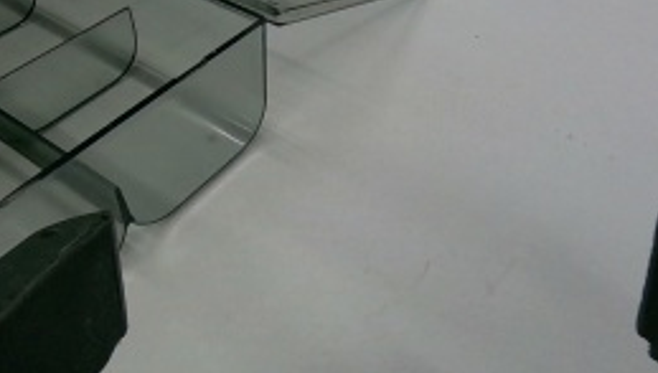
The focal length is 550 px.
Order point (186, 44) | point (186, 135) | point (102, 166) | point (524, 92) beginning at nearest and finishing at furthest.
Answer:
point (102, 166), point (186, 135), point (186, 44), point (524, 92)

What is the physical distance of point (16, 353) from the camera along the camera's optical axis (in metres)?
0.06

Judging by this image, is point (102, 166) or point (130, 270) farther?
point (130, 270)

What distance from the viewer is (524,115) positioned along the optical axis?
20.2 centimetres

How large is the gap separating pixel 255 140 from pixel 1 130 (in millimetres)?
76

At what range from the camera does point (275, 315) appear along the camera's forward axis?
0.15m

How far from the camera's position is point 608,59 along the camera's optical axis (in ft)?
0.74

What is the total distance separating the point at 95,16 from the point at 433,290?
0.525ft

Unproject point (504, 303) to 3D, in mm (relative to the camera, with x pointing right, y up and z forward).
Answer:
(48, -32, 151)

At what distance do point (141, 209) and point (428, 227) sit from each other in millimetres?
83

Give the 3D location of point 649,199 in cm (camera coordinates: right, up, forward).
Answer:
(10.4, -0.4, 17.8)

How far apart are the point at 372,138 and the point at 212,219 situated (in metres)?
0.06

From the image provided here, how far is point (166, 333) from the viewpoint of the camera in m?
0.14

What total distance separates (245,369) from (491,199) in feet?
0.30

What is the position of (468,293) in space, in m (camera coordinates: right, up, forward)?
(0.039, -0.030, 0.153)

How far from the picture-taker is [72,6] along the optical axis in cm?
21.5

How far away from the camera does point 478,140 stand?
0.19 meters

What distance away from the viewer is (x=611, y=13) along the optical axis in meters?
0.25

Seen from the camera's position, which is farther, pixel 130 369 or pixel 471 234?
pixel 471 234

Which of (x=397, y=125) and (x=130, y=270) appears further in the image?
(x=397, y=125)

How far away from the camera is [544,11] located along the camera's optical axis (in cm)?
24.8

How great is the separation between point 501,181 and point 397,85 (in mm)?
56

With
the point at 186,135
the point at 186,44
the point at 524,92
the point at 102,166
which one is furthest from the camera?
the point at 524,92
